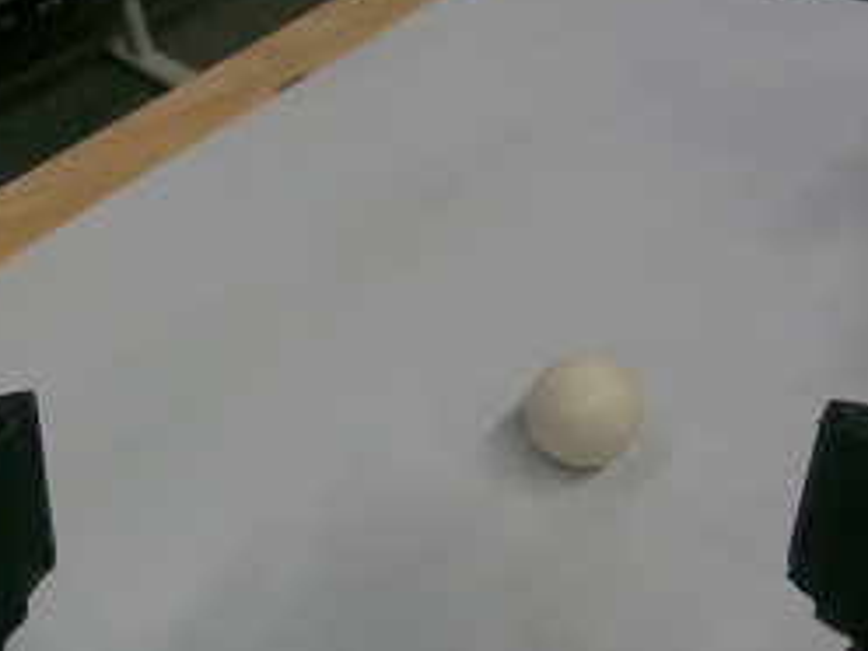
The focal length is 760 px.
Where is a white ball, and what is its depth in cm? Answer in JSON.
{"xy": [582, 411], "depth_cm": 25.9}
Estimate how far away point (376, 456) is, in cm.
29.5
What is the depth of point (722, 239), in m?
0.354
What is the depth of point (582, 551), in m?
0.262
